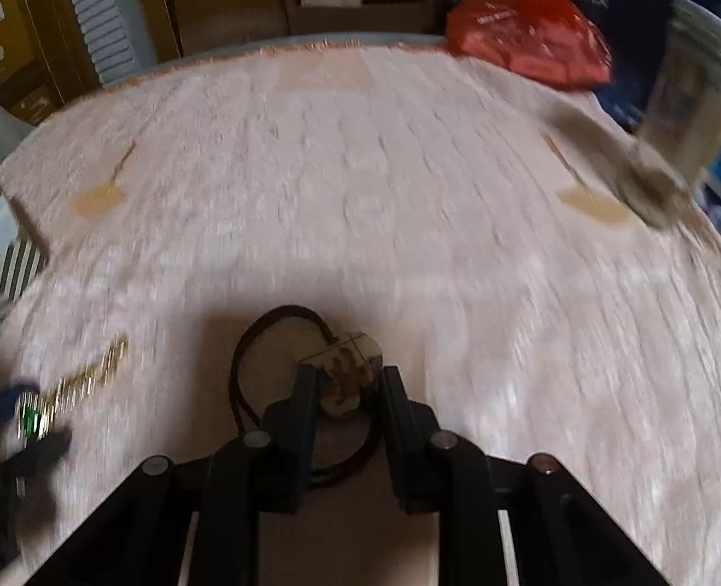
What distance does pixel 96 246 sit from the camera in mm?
178

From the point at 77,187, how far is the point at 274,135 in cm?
20.4

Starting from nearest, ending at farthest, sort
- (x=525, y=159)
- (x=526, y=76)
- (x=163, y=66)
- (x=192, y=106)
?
(x=525, y=159), (x=192, y=106), (x=526, y=76), (x=163, y=66)

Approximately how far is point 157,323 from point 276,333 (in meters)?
0.07

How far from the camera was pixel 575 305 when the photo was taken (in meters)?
0.15

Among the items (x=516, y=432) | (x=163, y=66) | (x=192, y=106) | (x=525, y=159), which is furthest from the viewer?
(x=163, y=66)

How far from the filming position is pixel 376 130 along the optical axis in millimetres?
234

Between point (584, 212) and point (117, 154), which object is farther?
point (117, 154)

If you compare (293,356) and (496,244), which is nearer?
(293,356)

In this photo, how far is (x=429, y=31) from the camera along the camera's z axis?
0.66 m

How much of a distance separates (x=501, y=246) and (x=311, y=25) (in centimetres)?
81.5

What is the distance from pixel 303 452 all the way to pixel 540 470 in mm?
60

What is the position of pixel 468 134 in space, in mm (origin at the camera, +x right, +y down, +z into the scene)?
(85, -123, 232)

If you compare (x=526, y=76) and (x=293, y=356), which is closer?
(x=293, y=356)

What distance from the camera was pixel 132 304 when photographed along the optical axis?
5.97 inches

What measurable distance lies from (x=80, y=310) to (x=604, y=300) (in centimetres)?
30.2

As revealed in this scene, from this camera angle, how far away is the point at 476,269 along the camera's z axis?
6.31 inches

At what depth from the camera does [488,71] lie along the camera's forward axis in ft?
0.99

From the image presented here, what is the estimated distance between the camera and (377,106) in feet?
0.84

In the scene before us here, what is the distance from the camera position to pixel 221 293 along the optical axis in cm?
15.5

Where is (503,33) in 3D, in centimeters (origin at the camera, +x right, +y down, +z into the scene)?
(18.1, -31.7, 29.2)

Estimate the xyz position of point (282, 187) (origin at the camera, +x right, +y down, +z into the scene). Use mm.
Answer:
(-48, -65, 197)

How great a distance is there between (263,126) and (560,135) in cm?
26.2
